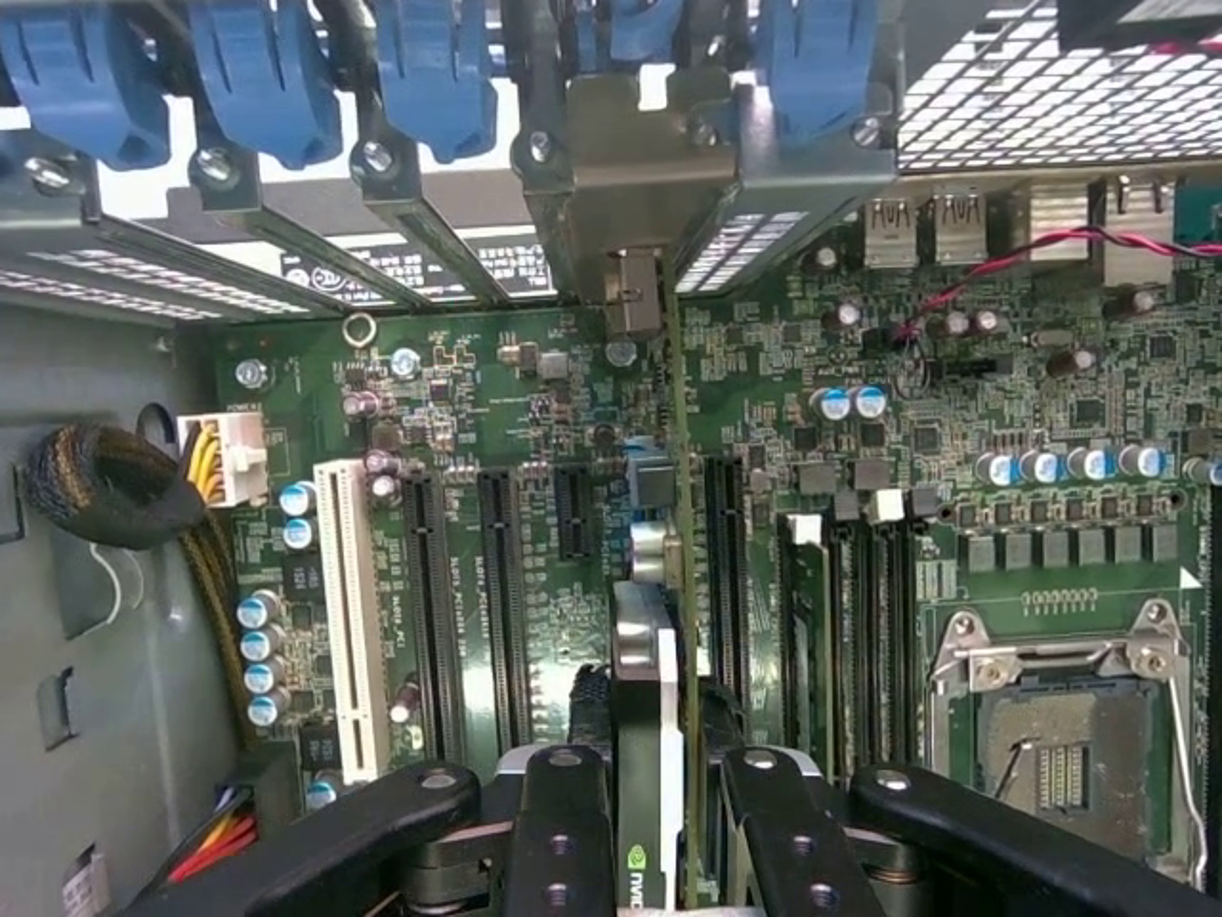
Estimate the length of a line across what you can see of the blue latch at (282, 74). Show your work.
True size ≈ 1.3 cm
Edges: (206, 97), (325, 62)
Apparent size = √((325 - 206)² + (97 - 62)²) = 124 px
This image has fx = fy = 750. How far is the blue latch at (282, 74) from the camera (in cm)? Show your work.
Distance = focal length × true size / apparent size = 750 × 1.3 / 124 = 7.9 cm
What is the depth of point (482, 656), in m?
0.21
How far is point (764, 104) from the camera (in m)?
0.09
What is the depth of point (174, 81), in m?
0.09
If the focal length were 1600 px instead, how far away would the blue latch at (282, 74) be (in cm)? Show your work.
Distance = focal length × true size / apparent size = 1600 × 1.3 / 124 = 16.8 cm
